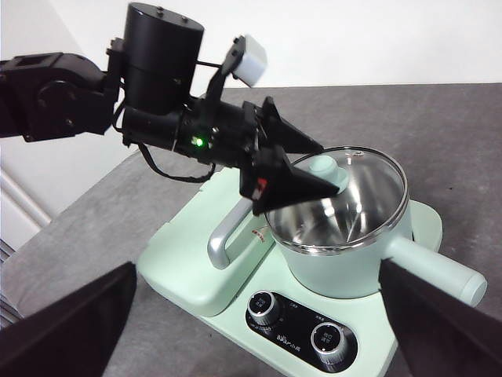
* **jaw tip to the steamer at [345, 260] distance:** 238 mm
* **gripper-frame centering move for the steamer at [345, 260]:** right by 85 mm and down by 117 mm
